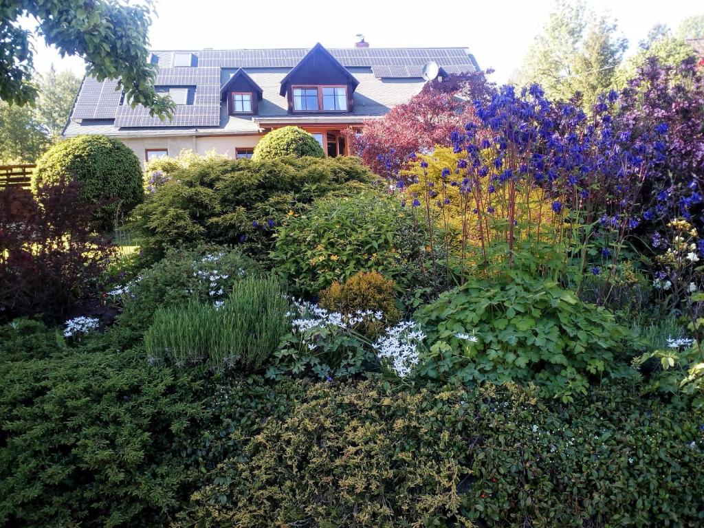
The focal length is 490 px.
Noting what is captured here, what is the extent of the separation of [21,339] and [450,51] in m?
22.1

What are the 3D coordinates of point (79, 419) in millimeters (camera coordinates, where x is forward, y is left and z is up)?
(2518, 1413, -807)

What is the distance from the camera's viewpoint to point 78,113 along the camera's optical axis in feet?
59.0

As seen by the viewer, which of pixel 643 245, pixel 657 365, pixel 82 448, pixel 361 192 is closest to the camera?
pixel 82 448

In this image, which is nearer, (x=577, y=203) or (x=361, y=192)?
(x=577, y=203)

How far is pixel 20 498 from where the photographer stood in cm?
225

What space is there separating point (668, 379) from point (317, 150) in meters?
9.81

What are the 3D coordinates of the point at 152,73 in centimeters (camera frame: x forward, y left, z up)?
(575, 236, 225)

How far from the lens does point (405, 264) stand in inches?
171

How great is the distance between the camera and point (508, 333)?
282cm

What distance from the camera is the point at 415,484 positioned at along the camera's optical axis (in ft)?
7.59

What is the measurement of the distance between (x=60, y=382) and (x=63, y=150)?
1019cm

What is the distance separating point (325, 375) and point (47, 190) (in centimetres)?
329

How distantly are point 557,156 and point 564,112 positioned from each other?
0.51 metres

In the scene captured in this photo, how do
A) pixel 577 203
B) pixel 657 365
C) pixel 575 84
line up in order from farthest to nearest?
pixel 575 84, pixel 577 203, pixel 657 365

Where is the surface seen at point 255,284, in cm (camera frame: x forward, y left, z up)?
(374, 74, -16)

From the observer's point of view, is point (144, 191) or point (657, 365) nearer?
point (657, 365)

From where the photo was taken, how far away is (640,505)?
2256 mm

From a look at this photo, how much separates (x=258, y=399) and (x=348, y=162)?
4533 mm

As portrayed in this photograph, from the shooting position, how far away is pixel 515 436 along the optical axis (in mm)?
2439

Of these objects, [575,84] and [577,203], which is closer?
[577,203]

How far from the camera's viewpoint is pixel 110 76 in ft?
17.6

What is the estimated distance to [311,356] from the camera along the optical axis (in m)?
3.13
